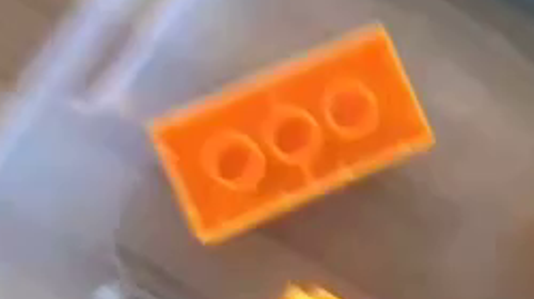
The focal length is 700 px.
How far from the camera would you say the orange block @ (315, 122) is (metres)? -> 0.174
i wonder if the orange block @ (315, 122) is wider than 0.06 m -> no
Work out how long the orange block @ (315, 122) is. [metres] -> 0.064
